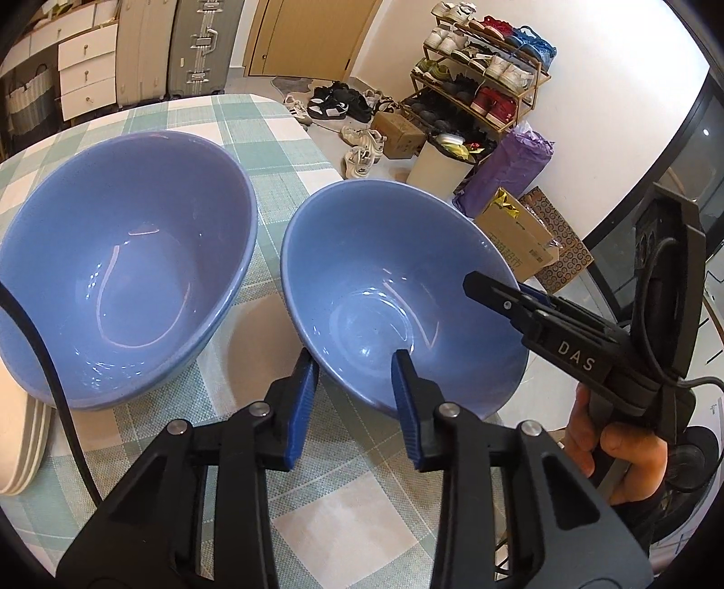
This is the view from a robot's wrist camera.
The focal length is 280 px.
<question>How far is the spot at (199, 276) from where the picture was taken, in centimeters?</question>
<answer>18.2</answer>
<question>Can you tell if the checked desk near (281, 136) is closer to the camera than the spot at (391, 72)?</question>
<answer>Yes.</answer>
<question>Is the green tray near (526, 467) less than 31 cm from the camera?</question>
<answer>Not found.</answer>
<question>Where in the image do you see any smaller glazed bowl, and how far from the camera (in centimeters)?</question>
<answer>(376, 281), 19.2 cm</answer>
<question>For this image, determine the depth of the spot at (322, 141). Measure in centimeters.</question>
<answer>140.6</answer>
